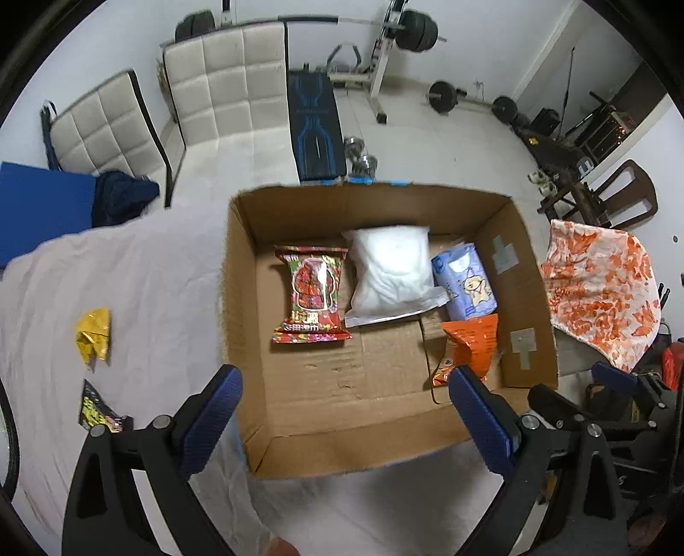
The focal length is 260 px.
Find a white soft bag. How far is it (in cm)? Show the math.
Position in the image: (391, 271)
Edges: (382, 227), (398, 318)
Size in pixels = √((398 − 382)² + (318 − 227)²) = 92 px
True size ≈ 10.5 cm
Distance = focal length × true size ÷ size in pixels = 260 × 10.5 ÷ 92 = 29.7 cm
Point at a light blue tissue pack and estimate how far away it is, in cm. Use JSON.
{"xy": [464, 278], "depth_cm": 30.8}
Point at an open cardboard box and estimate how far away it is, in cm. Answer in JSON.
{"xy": [243, 273], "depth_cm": 25.0}
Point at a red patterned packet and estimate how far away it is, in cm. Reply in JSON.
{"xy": [311, 294], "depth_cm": 27.7}
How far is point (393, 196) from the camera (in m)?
0.261
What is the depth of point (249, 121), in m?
0.728
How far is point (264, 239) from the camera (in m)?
0.308
